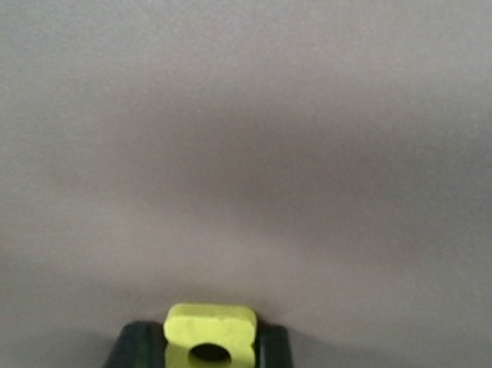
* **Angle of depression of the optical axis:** 73 deg
